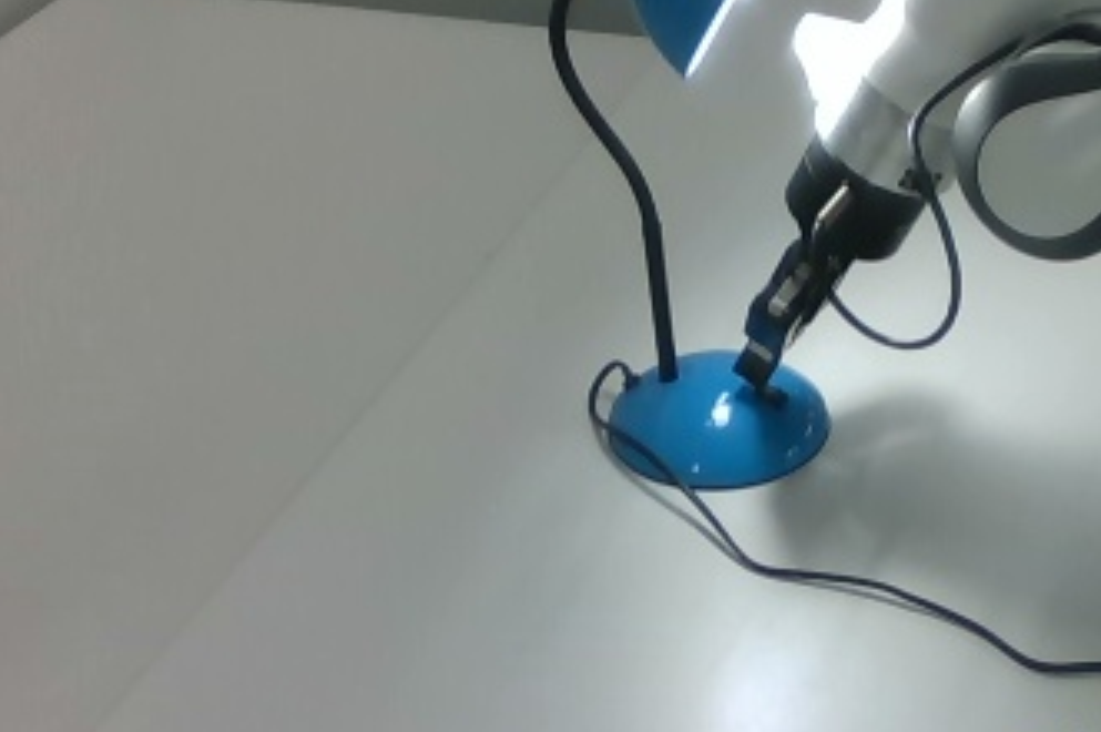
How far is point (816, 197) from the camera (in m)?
1.113
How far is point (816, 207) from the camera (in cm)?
111.5
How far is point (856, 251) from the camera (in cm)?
112.4
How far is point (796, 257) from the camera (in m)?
1.134
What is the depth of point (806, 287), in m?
1.137
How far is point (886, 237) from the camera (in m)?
1.122
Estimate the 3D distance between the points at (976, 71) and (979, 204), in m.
0.097
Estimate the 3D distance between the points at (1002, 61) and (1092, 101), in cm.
11.6
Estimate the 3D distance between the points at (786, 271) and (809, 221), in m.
0.033
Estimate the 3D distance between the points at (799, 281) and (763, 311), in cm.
2.7
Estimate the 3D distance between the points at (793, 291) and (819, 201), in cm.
5.5
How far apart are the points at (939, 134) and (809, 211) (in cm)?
9.2
